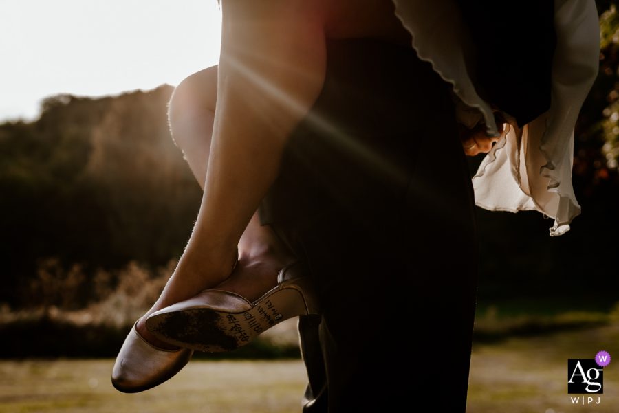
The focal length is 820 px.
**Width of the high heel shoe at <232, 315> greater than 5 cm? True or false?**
true

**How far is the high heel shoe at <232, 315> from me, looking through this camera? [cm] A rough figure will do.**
108 cm

